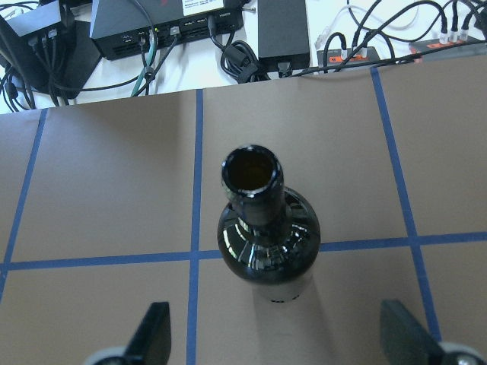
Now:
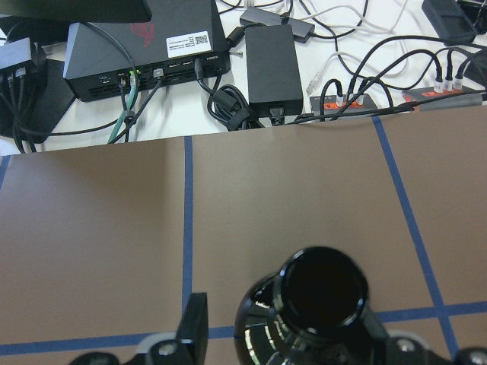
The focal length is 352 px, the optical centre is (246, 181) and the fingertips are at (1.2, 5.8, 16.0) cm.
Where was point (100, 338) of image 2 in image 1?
[125, 256]
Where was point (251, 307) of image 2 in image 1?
[228, 214]
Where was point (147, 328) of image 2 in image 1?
[162, 250]
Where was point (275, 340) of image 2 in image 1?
[243, 233]
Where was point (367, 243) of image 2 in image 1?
[354, 183]
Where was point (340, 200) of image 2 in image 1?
[334, 145]
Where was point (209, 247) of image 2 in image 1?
[215, 186]
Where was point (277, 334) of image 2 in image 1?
[243, 229]
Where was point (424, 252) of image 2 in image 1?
[405, 191]
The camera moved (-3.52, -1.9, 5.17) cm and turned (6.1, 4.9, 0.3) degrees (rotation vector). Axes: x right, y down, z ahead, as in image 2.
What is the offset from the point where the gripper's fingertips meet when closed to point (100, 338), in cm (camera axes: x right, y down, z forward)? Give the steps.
Match in image 1: (125, 256)
Lens distortion: small
Without the rotation = (125, 256) rotated by (-6.1, -4.9, -0.3) degrees = (86, 300)
Parallax in y = 300 - 338 = -38 px
Pixels from centre = 300 - 181 = 119 px
Depth = (focal length * move down - pixels from centre * move ahead) / parallax = (352 * (-1.9) - 119 * 5.17) / (-38) = (-668.8 - 615.23) / (-38) = -1284.03 / (-38) = 33.8 cm
Right of the camera = (x - centre x) * depth / focal length = (100 - 246) * 33.8 / 352 = -14.0 cm
Down from the camera = (y - centre y) * depth / focal length = (338 - 181) * 33.8 / 352 = 15.1 cm
From the fingertips = (right, down, depth) - fingertips = (-14.0, 15.1, 33.8) - (1.2, 5.8, 16.0) = (-15.2, 9.3, 17.8) cm
Between the fingers? no
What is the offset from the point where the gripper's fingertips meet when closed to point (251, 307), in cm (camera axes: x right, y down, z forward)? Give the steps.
Match in image 1: (228, 214)
Lens distortion: small
Without the rotation = (228, 214) rotated by (-6.1, -4.9, -0.3) degrees = (197, 253)
Parallax in x = 197 - 251 = -54 px
Pixels from centre = 197 - 246 = -49 px
Depth = (focal length * move right - pixels from centre * move ahead) / parallax = (352 * (-3.52) - (-49) * 5.17) / (-54) = (-1239.04 - (-253.33)) / (-54) = -985.71 / (-54) = 18.3 cm
Right of the camera = (x - centre x) * depth / focal length = (251 - 246) * 18.3 / 352 = 0.3 cm
Down from the camera = (y - centre y) * depth / focal length = (307 - 181) * 18.3 / 352 = 6.6 cm
From the fingertips = (right, down, depth) - fingertips = (0.3, 6.6, 18.3) - (1.2, 5.8, 16.0) = (-0.9, 0.8, 2.3) cm
Between the fingers? no
